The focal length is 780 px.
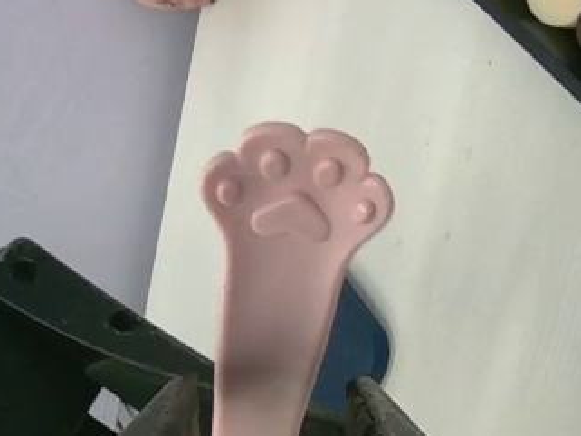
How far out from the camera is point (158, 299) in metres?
0.817

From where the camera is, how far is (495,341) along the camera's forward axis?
0.371 m

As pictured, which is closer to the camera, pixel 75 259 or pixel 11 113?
pixel 11 113

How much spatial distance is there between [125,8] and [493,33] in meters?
0.513

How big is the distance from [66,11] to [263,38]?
0.246m

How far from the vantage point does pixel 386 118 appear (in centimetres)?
48.5

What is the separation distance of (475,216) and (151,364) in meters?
0.232

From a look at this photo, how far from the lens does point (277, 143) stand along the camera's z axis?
125mm

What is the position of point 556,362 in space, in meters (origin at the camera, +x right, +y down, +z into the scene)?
(0.115, 0.063, 0.336)

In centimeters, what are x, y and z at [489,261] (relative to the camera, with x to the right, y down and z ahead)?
(9.7, 2.2, 38.4)

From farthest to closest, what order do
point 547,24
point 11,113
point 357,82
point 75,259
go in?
1. point 75,259
2. point 11,113
3. point 357,82
4. point 547,24

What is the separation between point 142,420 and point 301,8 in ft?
1.756

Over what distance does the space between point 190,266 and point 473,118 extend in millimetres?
399

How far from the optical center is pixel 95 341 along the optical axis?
0.214 meters

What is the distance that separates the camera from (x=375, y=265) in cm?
47.1

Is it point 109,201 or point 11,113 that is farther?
point 109,201

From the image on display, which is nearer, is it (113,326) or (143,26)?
(113,326)

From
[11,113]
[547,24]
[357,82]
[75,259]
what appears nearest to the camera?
[547,24]

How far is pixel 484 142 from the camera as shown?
0.402 m

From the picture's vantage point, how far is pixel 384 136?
0.485 m

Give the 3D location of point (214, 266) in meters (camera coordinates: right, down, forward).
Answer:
(-0.068, 0.044, 0.694)

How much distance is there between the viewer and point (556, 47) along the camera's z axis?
1.119 feet

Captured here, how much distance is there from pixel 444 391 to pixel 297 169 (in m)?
0.297
